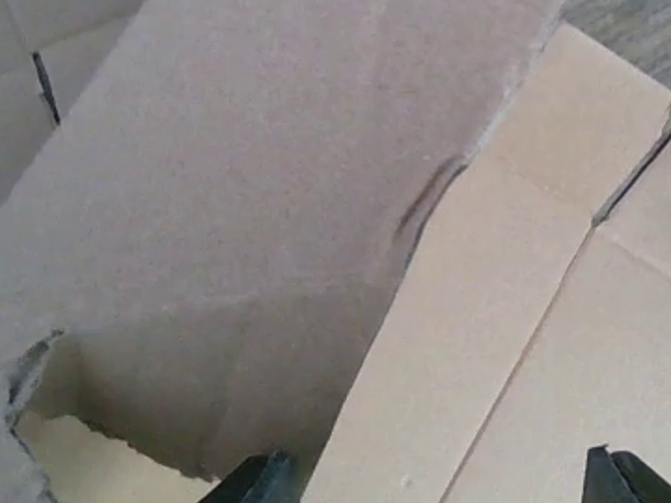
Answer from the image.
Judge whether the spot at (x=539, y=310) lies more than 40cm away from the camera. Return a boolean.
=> False
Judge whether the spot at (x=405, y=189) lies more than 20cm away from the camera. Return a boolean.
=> False
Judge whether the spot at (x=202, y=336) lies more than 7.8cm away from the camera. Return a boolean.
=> True
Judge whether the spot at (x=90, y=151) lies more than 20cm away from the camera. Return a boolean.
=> False
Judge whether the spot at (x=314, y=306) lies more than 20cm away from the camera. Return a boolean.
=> False
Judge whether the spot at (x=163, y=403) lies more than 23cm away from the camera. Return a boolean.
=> False
